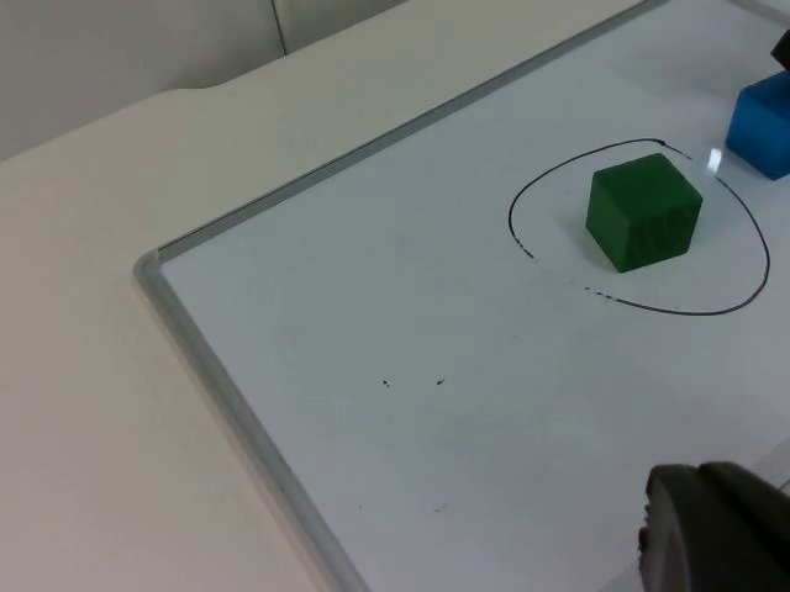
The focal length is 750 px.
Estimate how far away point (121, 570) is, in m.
0.403
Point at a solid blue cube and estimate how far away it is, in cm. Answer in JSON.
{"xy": [758, 136], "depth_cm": 53.3}
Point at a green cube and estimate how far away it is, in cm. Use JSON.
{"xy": [643, 210], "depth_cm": 46.4}
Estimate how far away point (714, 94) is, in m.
0.611
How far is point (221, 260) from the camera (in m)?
0.550
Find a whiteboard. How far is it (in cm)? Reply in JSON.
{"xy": [457, 395], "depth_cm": 45.1}
